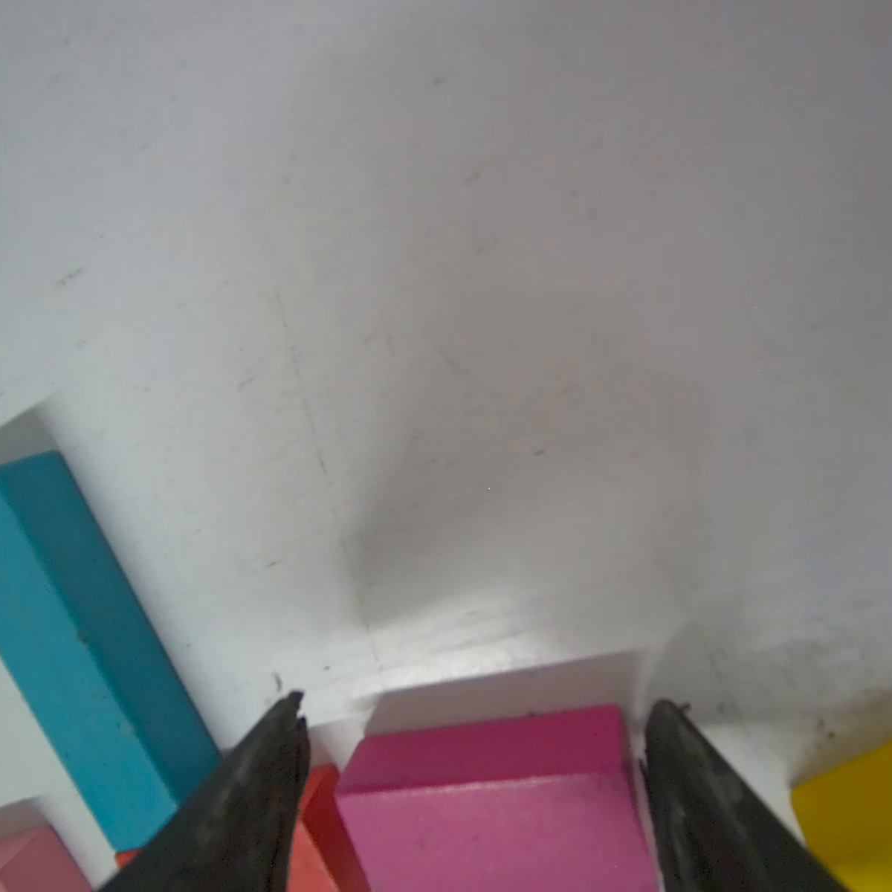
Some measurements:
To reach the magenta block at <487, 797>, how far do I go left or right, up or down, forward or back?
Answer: 0.2 inches right; 0.4 inches down; 0.2 inches back
